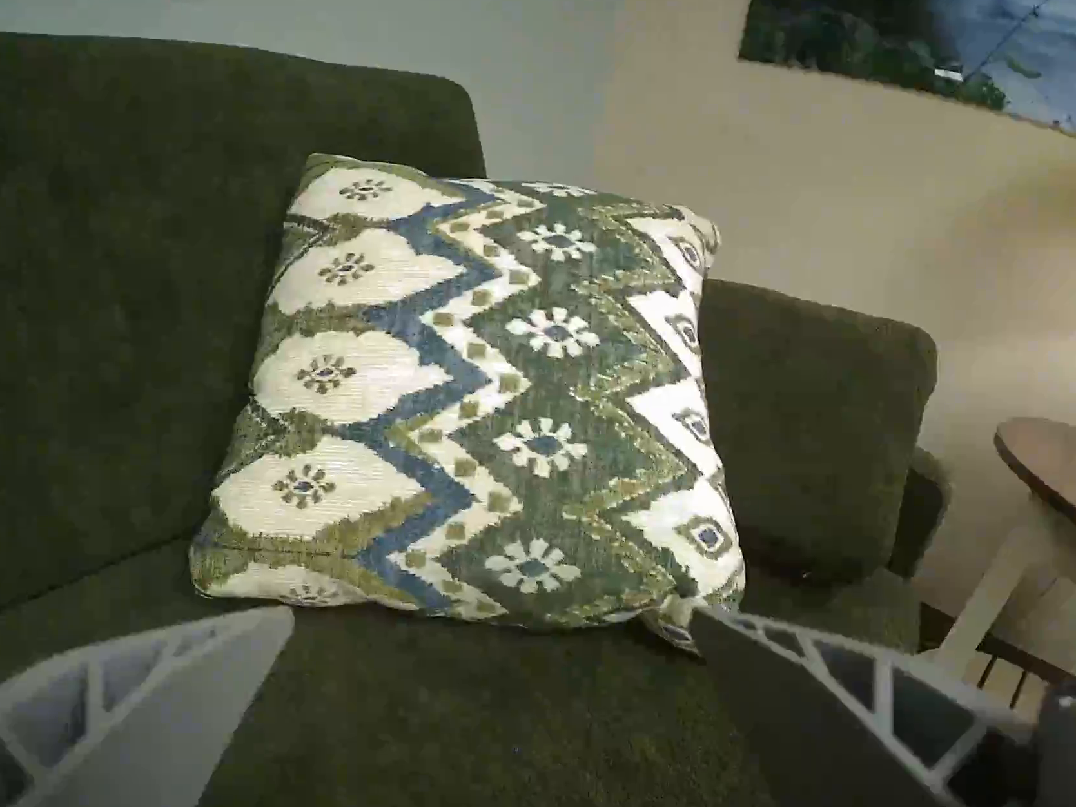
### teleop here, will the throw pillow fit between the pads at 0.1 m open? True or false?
False

